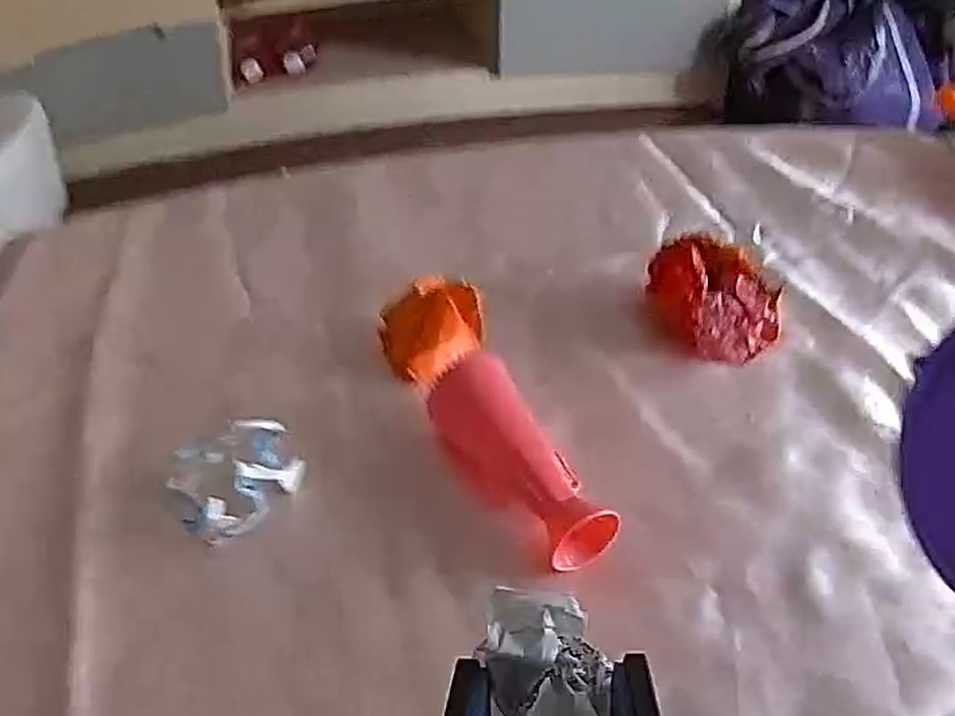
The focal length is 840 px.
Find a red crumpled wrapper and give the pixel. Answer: x=713, y=301
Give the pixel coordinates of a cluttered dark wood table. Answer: No cluttered dark wood table in view
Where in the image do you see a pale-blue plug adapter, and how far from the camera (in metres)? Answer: Can't see any pale-blue plug adapter
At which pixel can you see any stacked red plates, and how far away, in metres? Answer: Not in frame
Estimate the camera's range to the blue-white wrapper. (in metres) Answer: 0.30
